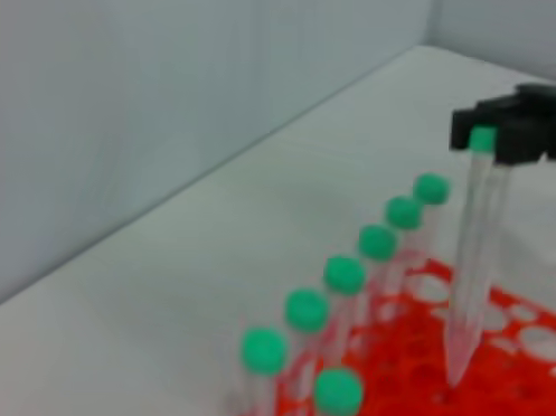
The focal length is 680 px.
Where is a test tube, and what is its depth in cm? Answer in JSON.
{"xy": [338, 387], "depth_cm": 28.8}
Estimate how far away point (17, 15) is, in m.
0.40
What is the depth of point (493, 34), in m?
0.83
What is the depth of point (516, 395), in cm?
37.9
